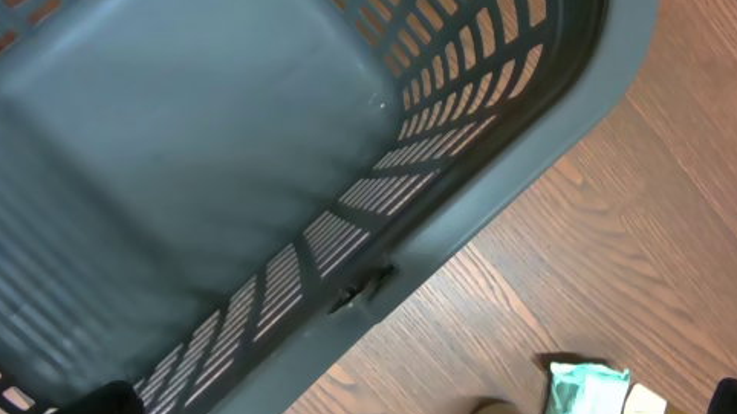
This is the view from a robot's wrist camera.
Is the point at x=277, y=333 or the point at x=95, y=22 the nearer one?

the point at x=277, y=333

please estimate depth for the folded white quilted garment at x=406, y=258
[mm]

not in the image

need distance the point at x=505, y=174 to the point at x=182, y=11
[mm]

330 millimeters

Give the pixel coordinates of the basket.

x=224, y=188

